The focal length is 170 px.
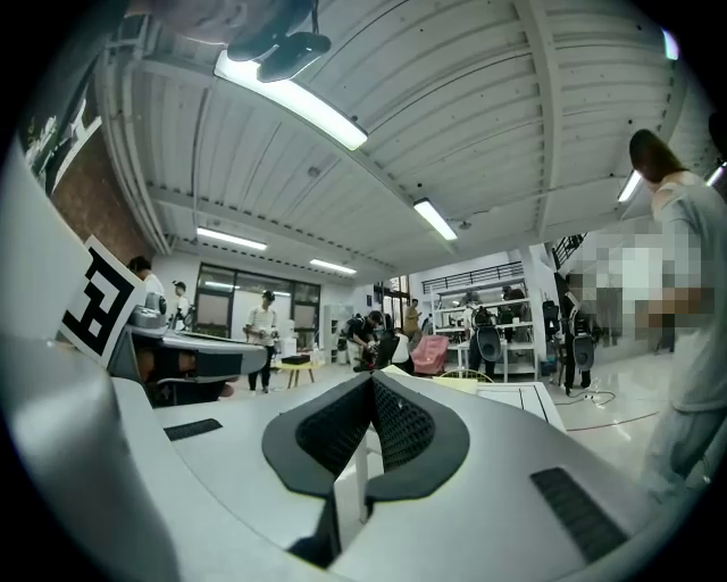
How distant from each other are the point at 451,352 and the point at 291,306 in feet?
14.521

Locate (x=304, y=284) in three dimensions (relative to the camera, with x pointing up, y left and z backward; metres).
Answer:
(0.131, 2.054, -5.011)

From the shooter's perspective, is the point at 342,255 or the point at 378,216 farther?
the point at 342,255

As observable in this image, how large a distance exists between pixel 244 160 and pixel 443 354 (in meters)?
4.135

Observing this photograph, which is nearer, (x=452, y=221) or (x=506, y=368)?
(x=506, y=368)

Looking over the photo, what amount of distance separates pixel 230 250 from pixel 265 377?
308.5cm

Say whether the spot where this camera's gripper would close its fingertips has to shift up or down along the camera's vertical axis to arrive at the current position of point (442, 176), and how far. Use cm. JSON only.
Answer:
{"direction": "up", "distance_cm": 141.7}

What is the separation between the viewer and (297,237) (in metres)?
2.853

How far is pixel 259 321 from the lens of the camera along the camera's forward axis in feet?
7.197

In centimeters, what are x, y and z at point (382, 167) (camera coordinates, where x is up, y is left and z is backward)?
(136.5, -11.2, -168.4)

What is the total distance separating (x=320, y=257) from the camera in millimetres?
4227

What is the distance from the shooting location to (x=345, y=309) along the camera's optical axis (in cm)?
529.9

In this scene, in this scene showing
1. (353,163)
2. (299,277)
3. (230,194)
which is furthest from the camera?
(299,277)

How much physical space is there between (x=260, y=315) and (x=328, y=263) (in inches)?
71.50

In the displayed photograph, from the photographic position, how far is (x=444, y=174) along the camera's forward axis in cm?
172.9

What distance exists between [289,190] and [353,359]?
264.7 centimetres

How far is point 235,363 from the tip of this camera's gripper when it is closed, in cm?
11.7

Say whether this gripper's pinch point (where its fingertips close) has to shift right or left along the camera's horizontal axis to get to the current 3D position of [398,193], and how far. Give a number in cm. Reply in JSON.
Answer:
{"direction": "right", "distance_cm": 31.3}

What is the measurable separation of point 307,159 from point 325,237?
67.34 inches

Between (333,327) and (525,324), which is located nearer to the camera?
(525,324)

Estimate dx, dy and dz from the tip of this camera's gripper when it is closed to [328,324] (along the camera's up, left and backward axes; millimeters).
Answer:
(-987, 1261, -4743)

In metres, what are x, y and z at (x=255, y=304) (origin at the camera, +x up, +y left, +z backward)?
(-0.395, 3.069, -3.954)

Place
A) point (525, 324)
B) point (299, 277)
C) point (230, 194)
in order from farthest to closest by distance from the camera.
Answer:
point (299, 277), point (525, 324), point (230, 194)

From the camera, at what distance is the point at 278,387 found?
2.553 meters

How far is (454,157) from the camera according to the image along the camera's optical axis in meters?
1.476

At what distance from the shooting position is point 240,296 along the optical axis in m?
3.707

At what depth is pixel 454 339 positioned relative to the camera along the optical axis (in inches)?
140.94
